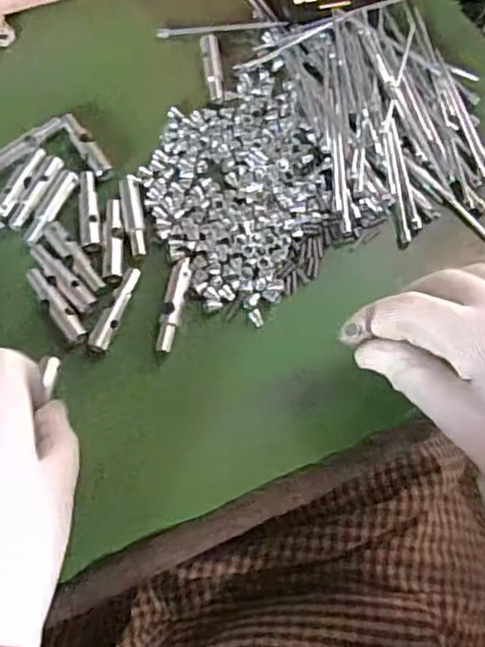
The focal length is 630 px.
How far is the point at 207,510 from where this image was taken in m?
0.324

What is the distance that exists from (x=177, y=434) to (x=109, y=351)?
5.8cm

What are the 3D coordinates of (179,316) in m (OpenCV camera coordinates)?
(-0.035, -0.004, 0.348)

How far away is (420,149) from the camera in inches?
15.53

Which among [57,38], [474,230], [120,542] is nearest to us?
[120,542]

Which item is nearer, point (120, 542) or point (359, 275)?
point (120, 542)

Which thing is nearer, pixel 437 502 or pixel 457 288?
pixel 457 288

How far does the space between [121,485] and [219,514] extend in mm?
52

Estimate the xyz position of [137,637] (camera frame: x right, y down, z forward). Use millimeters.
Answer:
(-69, 203, 419)

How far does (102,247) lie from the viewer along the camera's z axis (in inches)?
14.23

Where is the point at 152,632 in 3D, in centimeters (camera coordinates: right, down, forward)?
(-6.1, 20.9, 43.7)

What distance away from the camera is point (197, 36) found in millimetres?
418

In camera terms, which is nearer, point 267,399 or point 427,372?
point 427,372

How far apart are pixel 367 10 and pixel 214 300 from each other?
0.237 m

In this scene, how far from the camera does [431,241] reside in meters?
0.380

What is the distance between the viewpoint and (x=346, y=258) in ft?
1.222

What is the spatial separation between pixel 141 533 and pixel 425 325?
0.169 metres

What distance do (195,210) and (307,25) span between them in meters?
0.164

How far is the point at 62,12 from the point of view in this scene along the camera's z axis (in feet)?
1.420

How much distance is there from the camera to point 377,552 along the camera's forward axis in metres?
0.435

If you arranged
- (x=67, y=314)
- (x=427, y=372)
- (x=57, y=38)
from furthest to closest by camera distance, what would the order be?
1. (x=57, y=38)
2. (x=67, y=314)
3. (x=427, y=372)

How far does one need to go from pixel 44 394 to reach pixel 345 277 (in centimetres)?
17.9

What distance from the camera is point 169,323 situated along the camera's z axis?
1.132 ft
